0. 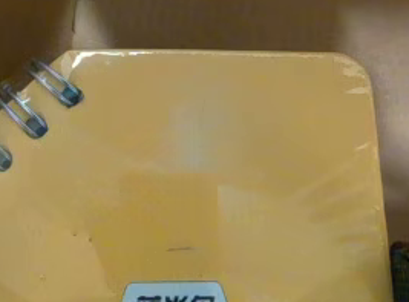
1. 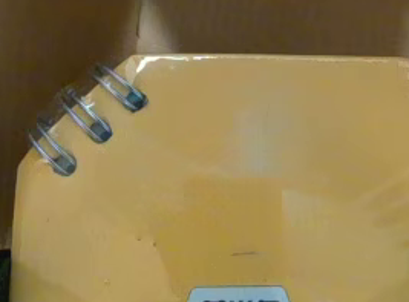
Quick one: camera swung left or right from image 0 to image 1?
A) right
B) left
B
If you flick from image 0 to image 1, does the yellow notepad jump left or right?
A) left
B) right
B
